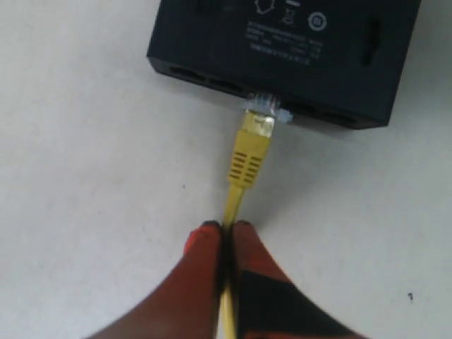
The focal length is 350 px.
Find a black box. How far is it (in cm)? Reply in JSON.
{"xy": [328, 56], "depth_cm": 11.1}
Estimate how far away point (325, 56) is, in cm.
11.1
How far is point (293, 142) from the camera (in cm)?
13.9
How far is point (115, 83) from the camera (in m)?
0.134
